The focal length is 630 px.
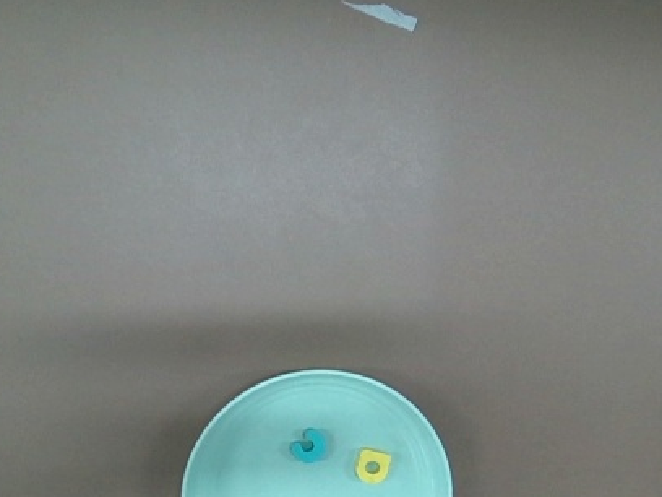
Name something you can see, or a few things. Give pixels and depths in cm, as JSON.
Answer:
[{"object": "green plate", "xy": [249, 481], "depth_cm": 45.4}]

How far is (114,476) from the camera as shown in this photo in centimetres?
44.9

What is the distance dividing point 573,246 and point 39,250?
393 mm

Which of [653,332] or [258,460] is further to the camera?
[653,332]

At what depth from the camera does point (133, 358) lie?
1.475 feet

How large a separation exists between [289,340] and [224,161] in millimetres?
137

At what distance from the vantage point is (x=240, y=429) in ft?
1.473

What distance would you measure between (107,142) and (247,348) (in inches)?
6.94

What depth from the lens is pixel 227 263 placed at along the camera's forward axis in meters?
0.456

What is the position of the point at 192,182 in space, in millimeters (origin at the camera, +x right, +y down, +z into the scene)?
(-99, -46, 453)

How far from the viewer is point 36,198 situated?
0.442 meters

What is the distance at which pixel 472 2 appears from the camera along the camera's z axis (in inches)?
18.62

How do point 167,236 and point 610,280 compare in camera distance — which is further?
point 610,280

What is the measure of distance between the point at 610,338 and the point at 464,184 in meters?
0.168

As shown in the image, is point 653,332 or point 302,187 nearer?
point 302,187

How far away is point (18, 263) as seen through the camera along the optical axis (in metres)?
0.441

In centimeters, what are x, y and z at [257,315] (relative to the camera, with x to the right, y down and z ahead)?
(-5.4, 5.0, 45.9)

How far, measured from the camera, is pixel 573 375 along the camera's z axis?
1.591 ft
